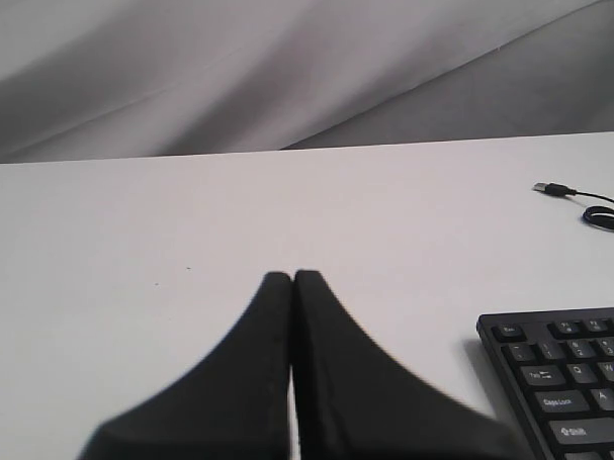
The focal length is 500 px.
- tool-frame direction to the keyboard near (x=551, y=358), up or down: down
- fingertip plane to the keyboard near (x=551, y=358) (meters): 0.150
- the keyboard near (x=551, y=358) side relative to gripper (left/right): right
